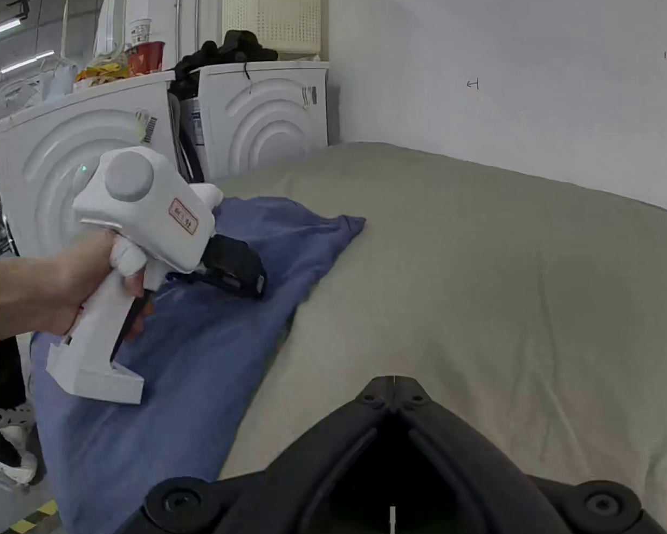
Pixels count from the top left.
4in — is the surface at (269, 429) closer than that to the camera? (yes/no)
No
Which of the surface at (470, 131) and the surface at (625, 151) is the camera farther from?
The surface at (470, 131)
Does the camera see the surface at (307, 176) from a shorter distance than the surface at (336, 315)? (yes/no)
No
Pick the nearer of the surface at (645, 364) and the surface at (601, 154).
The surface at (645, 364)
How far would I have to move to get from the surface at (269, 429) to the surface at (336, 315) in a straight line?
5.2in
